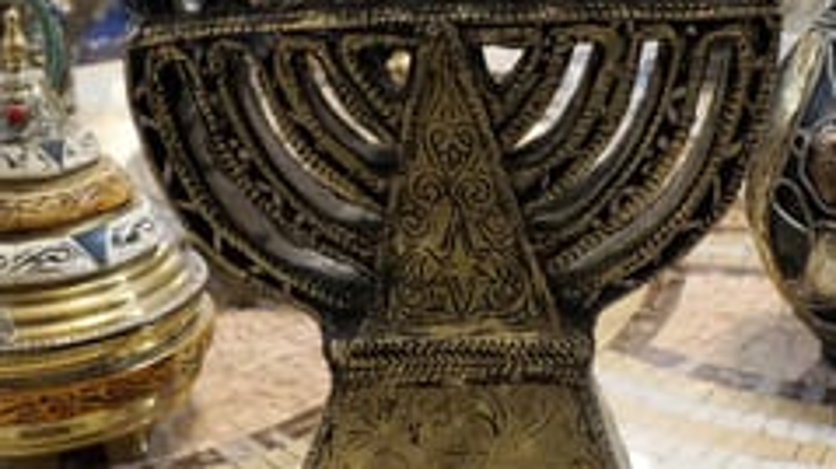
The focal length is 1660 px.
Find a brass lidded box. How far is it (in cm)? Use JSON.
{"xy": [40, 288], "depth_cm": 61.5}
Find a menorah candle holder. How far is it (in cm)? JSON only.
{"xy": [452, 180], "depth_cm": 59.5}
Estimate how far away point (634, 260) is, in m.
0.602
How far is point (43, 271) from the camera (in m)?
0.617
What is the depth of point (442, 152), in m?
0.593
